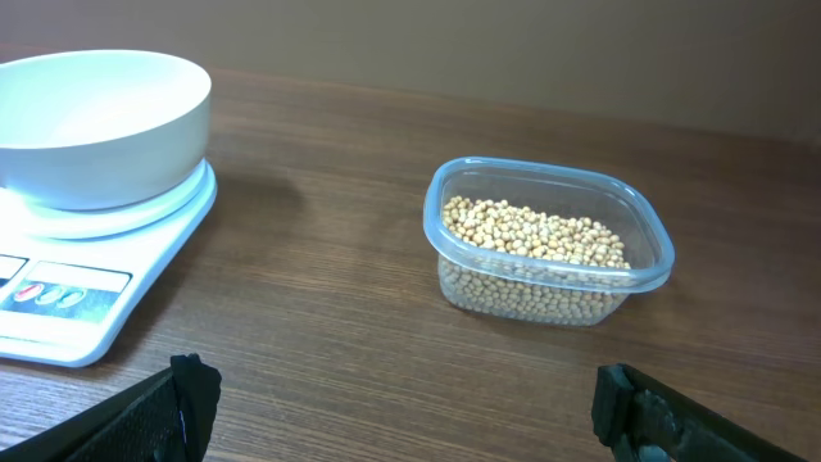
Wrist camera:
Prompt: Left or right: which way must the jaws travel to line up with the white bowl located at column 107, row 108?
Response: left

Prompt: Left or right: which way must the jaws travel to line up with the white scale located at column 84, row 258?
Response: left

Prompt: How far to go forward till I'm level with the white bowl, in cm?
Response: 30.0 centimeters

Prompt: Along the approach axis only, how far from the fingertips to the white scale, in cm?
Response: 17.5 centimeters

Prompt: Looking at this wrist-camera photo, should the end effector go up or down to be pointed right at the white bowl?
Response: up

